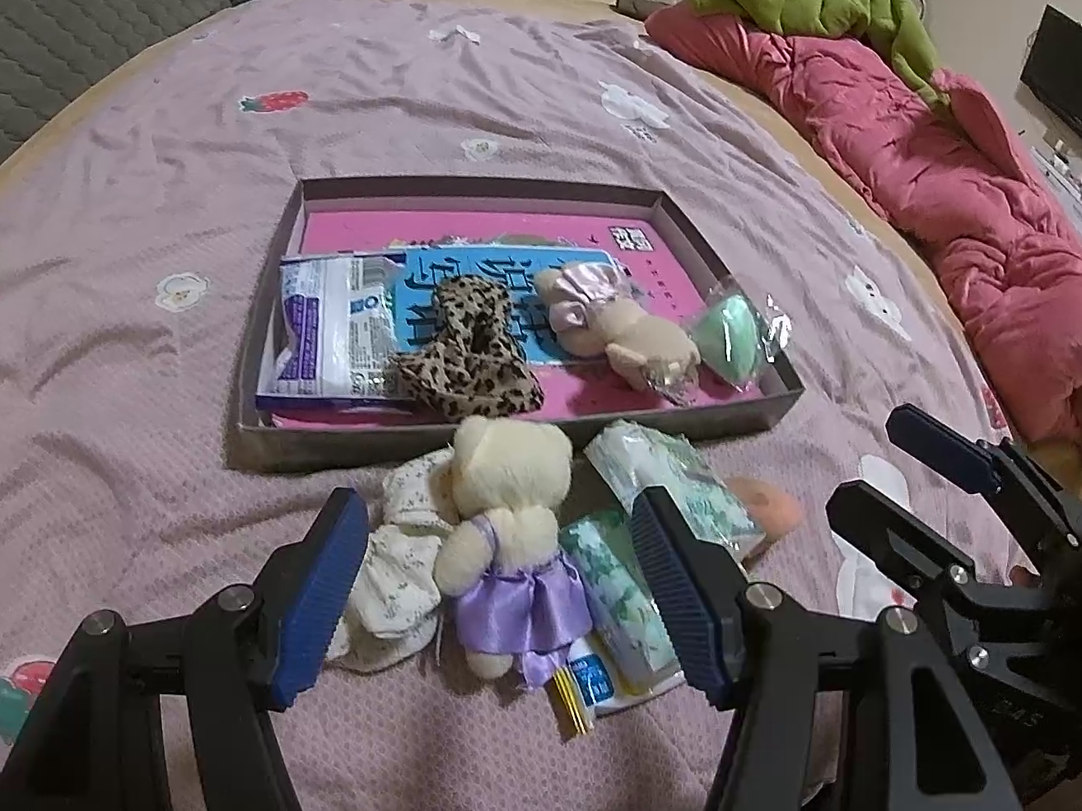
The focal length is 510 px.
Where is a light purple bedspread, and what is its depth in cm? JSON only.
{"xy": [104, 448], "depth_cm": 18.8}
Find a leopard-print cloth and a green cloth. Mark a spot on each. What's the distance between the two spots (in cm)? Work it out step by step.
Leopard-print cloth: at (469, 370), depth ≈ 24.4 cm
Green cloth: at (868, 6), depth ≈ 67.1 cm
Offset in the image plane ≈ 113.2 cm
Depth offset = 67.1 - 24.4 = 42.7 cm
Straight-line distance = √(offset in the image plane² + depth offset²) = √(113.2² + 42.7²) = 121.0 cm
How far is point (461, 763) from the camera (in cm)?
15.3
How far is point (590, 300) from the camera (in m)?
0.278
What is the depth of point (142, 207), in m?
0.320
